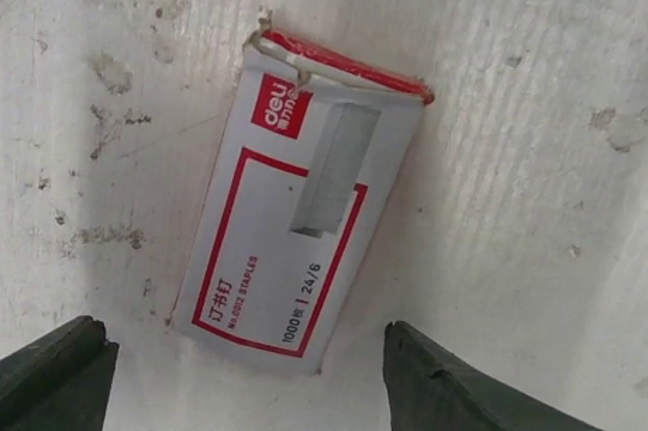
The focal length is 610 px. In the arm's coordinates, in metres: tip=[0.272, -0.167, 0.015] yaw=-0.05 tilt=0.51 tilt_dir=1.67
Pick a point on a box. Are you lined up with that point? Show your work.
Box: at (323, 120)
Spot straight below the gripper: (243, 331)
Gap right in the picture ≈ 0.017 m
Gap up in the picture ≈ 0.053 m
Picture right, in the arm's axes = (cos(yaw), sin(yaw)) = (cos(-0.05), sin(-0.05)) = (0.999, -0.050)
Picture up, in the arm's axes = (-sin(yaw), cos(yaw)) = (0.050, 0.999)
Move = gap right × picture right + gap up × picture up = 0.017 × (0.999, -0.050) + 0.053 × (0.050, 0.999) = (0.020, 0.052) m
Target = tip + move = (0.272, -0.167) + (0.020, 0.052) = (0.292, -0.115) m
Distance to move = √(0.020² + 0.052²) = 0.056 m
Lined up (within 0.02 m)? 0.056 ≥ 0.02, so no
